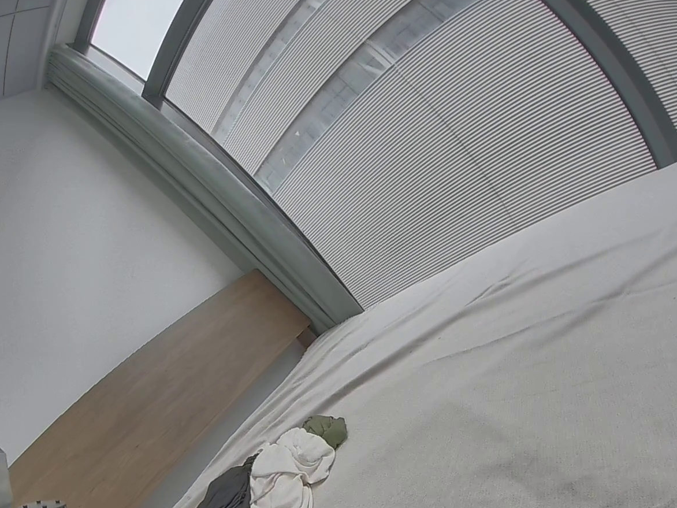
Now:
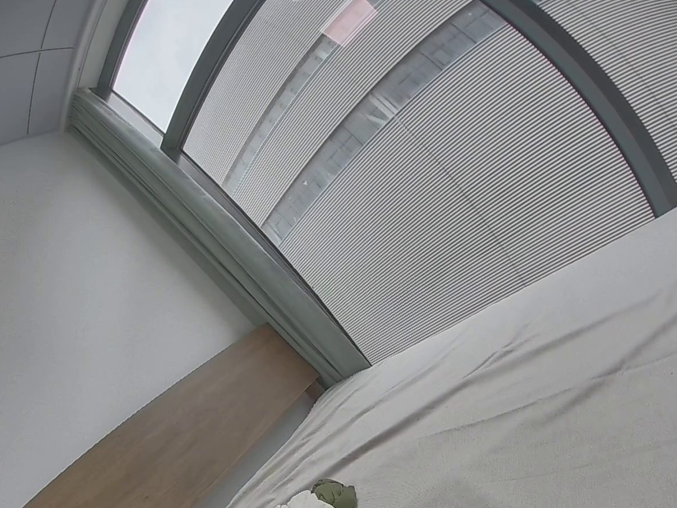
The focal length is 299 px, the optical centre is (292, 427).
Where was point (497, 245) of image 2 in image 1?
[494, 187]
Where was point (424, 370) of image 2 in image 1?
[418, 309]
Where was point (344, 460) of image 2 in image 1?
[335, 395]
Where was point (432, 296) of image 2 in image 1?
[427, 239]
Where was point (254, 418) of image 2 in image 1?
[244, 365]
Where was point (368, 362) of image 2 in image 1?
[361, 307]
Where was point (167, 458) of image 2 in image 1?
[156, 406]
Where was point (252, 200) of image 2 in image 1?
[242, 150]
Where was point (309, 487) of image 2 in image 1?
[299, 424]
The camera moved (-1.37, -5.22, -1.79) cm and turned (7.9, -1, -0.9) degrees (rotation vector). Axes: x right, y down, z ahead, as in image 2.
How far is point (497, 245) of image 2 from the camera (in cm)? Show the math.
Match in image 1: (494, 187)
Lens distortion: too large to triangulate
Depth by eye ≈ 83.0 cm
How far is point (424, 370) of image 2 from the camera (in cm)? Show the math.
Match in image 1: (418, 309)
Lens distortion: too large to triangulate
Depth by eye ≈ 81.6 cm
